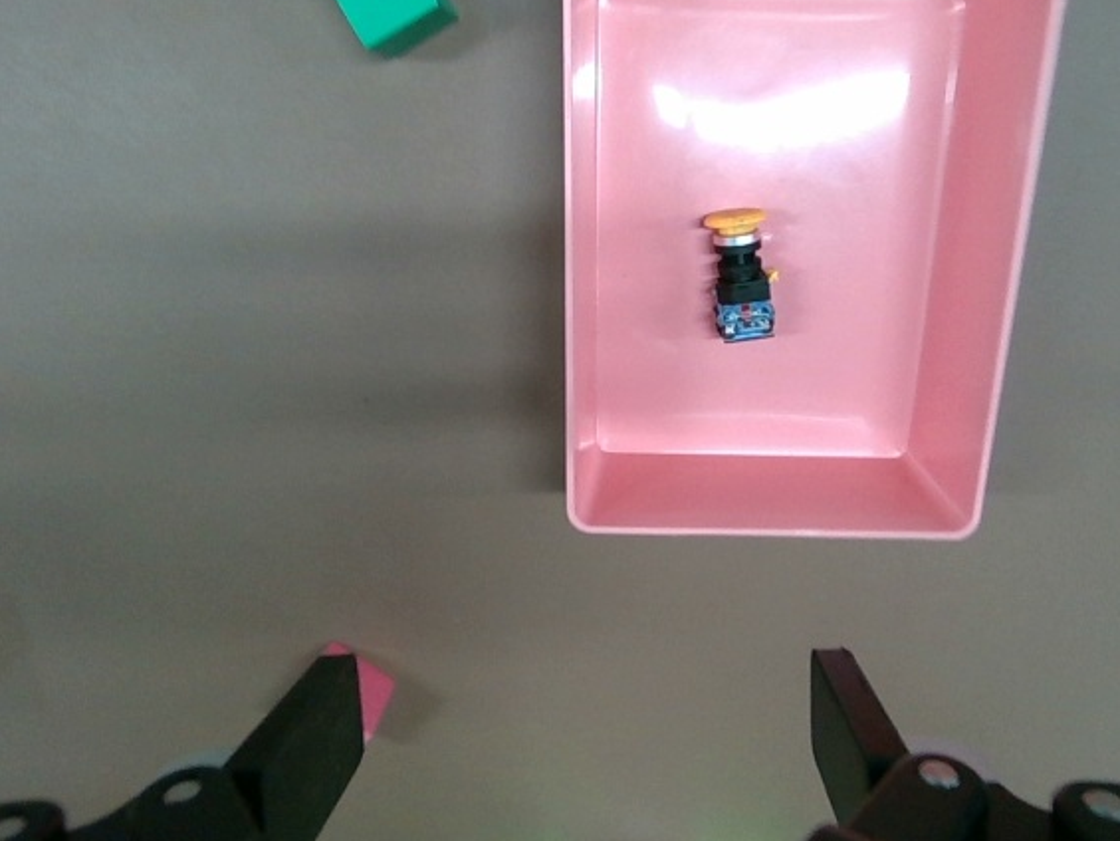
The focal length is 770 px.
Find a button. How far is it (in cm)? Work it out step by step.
Pixel: (738, 274)
Opposite edges: (733, 211), (750, 338)
Size in pixels = sqrt((750 - 733)^2 + (338 - 211)^2) = 128 px
Physical size: about 8.0 cm
Distance from the camera = focal length * physical size / size in pixels = 770 * 8.0 / 128 = 48.1 cm
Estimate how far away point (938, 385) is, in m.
0.491
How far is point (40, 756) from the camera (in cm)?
62.4
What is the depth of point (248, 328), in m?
0.516
